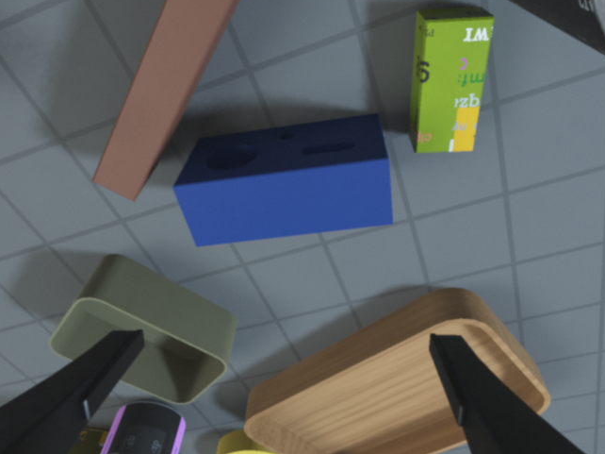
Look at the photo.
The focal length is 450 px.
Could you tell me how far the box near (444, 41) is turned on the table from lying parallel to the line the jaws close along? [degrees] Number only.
87
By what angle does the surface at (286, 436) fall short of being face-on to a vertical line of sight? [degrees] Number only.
90
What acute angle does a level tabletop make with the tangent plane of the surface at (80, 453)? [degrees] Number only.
90
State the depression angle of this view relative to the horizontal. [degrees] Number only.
55
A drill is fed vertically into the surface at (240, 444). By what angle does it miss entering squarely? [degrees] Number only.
90
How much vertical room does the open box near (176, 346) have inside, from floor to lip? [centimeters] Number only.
3
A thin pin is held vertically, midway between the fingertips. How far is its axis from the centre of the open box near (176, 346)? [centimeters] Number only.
16
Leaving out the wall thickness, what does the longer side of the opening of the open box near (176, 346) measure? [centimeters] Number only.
9
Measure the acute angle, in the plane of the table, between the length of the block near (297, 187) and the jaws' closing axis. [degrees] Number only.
8
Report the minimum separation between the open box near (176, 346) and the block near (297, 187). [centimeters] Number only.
7
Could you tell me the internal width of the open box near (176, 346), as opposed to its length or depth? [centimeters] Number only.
6
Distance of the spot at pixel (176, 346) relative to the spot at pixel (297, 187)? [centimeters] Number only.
18
